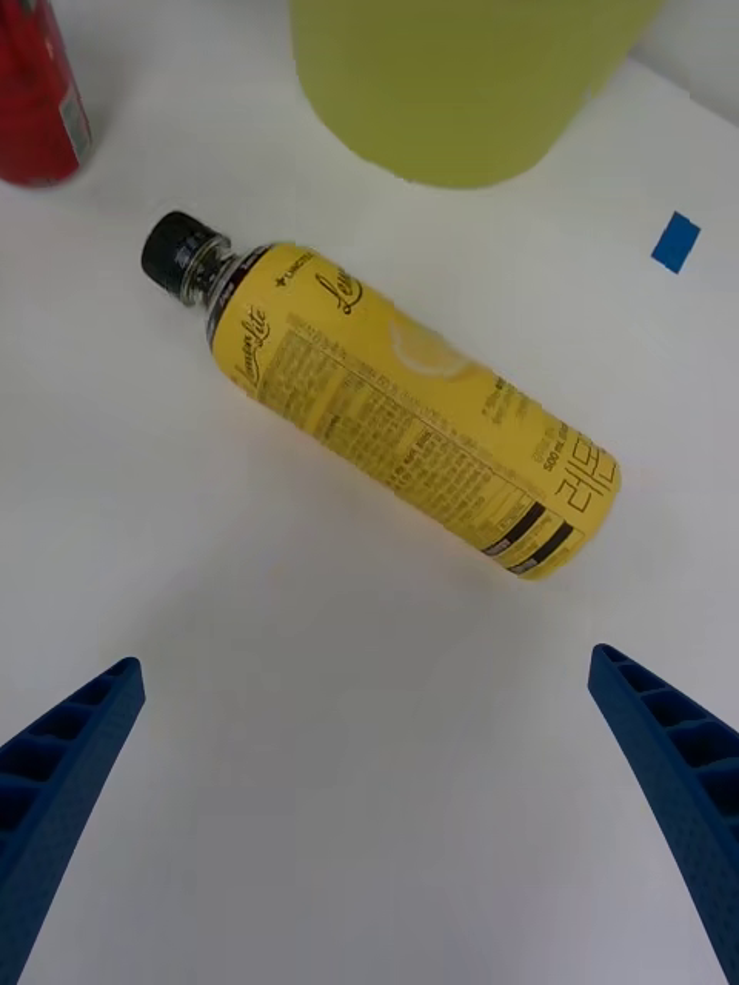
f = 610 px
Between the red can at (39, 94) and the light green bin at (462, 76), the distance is 16.8 cm.
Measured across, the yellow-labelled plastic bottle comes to 5.9 cm.
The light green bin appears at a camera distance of 24.7 cm.
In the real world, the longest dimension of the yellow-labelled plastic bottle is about 20.7 cm.
